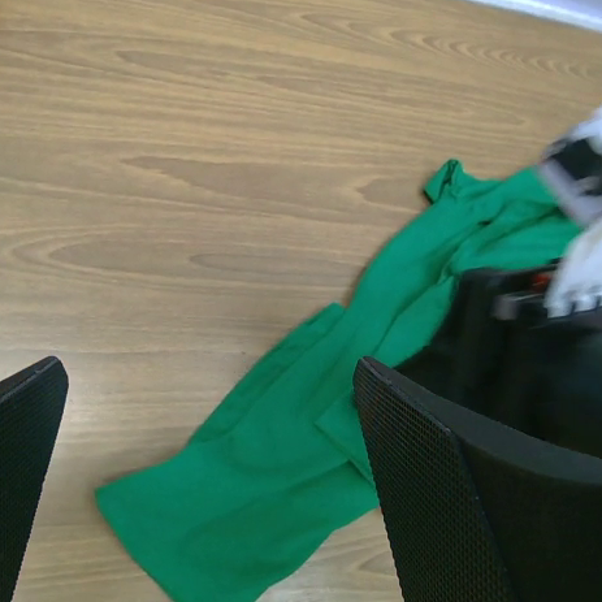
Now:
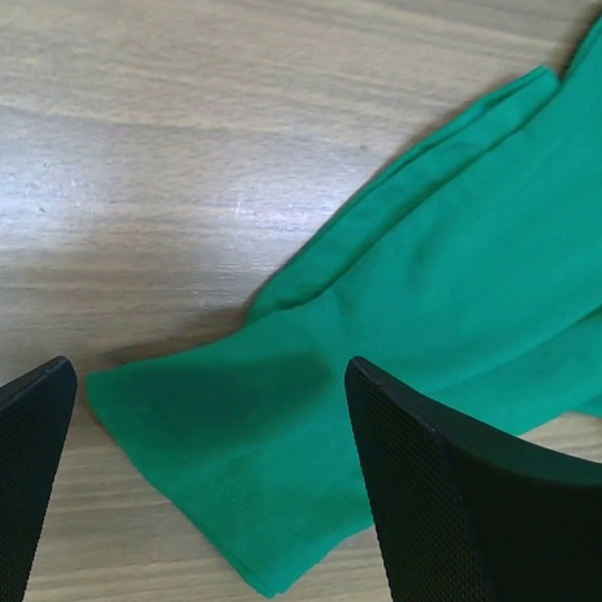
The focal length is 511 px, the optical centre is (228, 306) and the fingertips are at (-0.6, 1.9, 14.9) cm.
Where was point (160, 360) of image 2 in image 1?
[135, 476]
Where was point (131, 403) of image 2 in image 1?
[121, 504]
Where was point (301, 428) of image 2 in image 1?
[221, 517]
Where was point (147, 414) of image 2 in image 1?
[131, 512]
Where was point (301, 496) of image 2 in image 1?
[227, 564]
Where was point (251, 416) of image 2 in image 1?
[190, 509]
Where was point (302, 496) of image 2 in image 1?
[228, 564]
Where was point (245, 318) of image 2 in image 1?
[184, 452]
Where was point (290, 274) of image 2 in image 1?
[208, 424]
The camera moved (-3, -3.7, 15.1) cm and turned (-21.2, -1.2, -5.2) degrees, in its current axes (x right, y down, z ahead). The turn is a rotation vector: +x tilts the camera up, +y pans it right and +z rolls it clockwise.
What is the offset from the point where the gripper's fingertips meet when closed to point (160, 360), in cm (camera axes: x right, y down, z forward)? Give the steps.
Match in image 1: (135, 476)
Lens distortion: small
Corrected for the turn = (135, 476) rotated by (21.2, 1.2, 5.2) degrees = (144, 273)
Parallax in y = 273 - 360 = -87 px
Pixels from centre = 273 - 306 = -33 px
Depth = (focal length × move down - pixels from centre × move ahead) / parallax = (511 × (-3.7) - (-33) × 15.1) / (-87) = (-1890.7 - (-498.3)) / (-87) = -1392.4 / (-87) = 16.0 cm
Right of the camera = (x - centre x) × depth / focal length = (160 - 228) × 16.0 / 511 = -2.1 cm
Down from the camera = (y - centre y) × depth / focal length = (360 - 306) × 16.0 / 511 = 1.7 cm
Offset = (right, down, depth) - fingertips = (-2.1, 1.7, 16.0) - (-0.6, 1.9, 14.9) = (-1.5, -0.2, 1.1) cm
Between the fingers? maybe
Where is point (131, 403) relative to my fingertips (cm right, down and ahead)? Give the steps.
Match in image 1: (121, 504)
Lens distortion: small
Corrected for the turn = (121, 504) rotated by (21.2, 1.2, 5.2) degrees = (131, 297)
Parallax in y = 297 - 403 = -106 px
Pixels from centre = 297 - 306 = -9 px
Depth = (focal length × move down - pixels from centre × move ahead) / parallax = (511 × (-3.7) - (-9) × 15.1) / (-106) = (-1890.7 - (-135.9)) / (-106) = -1754.8 / (-106) = 16.6 cm
Right of the camera = (x - centre x) × depth / focal length = (131 - 228) × 16.6 / 511 = -3.2 cm
Down from the camera = (y - centre y) × depth / focal length = (403 - 306) × 16.6 / 511 = 3.2 cm
Offset = (right, down, depth) - fingertips = (-3.2, 3.2, 16.6) - (-0.6, 1.9, 14.9) = (-2.6, 1.3, 1.7) cm
Between the fingers? no
